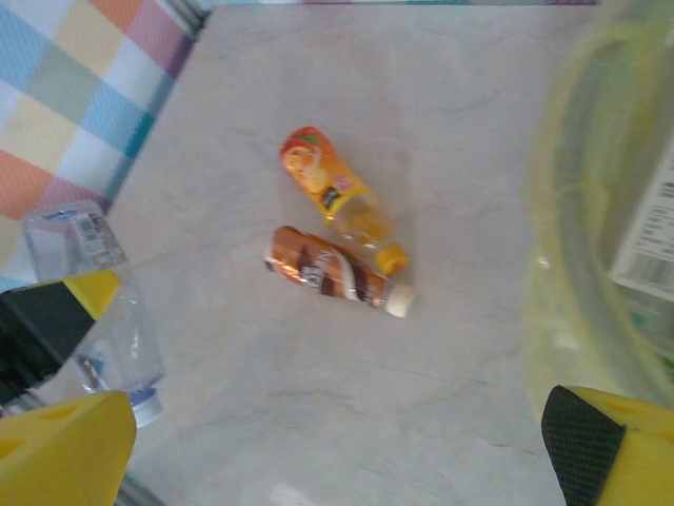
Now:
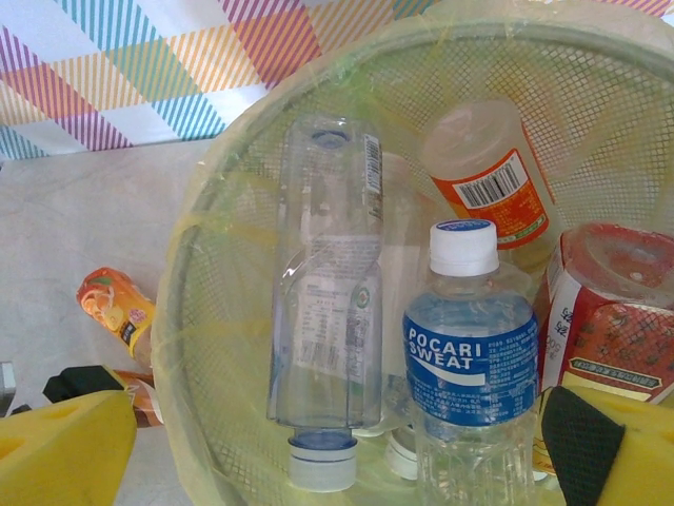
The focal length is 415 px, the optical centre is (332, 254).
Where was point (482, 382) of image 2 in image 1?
out of view
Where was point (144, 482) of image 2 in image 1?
[313, 345]
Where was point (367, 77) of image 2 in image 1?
out of view
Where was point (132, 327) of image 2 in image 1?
[335, 193]
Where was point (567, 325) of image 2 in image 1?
out of view
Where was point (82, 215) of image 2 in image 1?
[286, 71]
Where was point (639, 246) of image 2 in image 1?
out of view
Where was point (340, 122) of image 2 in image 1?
out of view
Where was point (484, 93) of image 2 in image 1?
out of view
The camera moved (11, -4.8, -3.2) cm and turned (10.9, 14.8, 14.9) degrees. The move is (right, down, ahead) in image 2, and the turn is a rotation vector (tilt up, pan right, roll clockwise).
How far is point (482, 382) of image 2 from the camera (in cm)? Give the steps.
In image 1: out of view, so can't triangulate
Depth by eye ≈ 18.3 cm
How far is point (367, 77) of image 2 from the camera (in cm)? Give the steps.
In image 1: out of view, so can't triangulate
Depth by eye ≈ 22.8 cm
